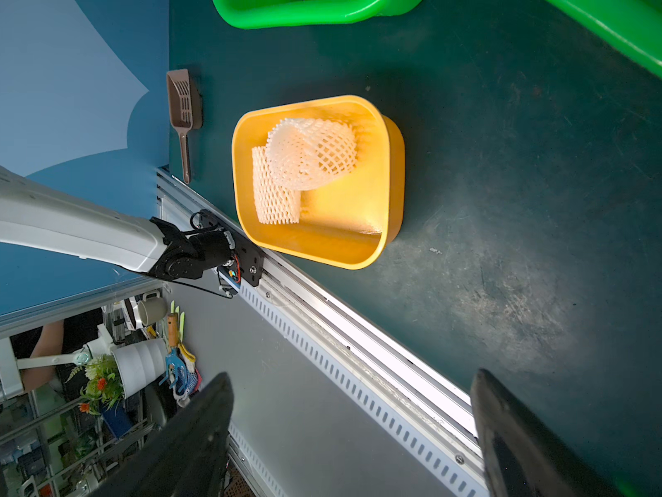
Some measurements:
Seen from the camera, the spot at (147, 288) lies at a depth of 812 mm.
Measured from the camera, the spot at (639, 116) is 187 mm away.
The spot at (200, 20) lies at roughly 493 mm from the camera.
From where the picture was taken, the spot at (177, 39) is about 554 mm away.
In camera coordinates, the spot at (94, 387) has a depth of 831 mm.
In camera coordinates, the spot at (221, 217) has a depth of 567 mm.
